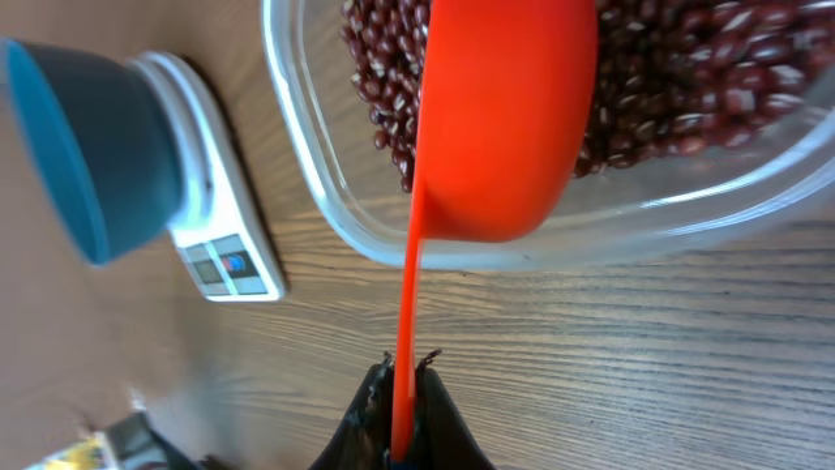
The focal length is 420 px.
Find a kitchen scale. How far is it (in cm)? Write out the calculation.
Location: (215, 229)
Edges: (148, 52), (243, 300)
Span in the image = √((243 - 148)² + (300 - 52)²) = 266 px
Real span ≈ 21.3 cm
Depth = focal length × real span / span in the image = 420 × 21.3 / 266 = 33.6 cm
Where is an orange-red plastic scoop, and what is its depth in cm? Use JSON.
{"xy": [512, 52], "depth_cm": 8.9}
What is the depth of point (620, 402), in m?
0.18
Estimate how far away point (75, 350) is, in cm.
91.7
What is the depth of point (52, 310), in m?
0.90
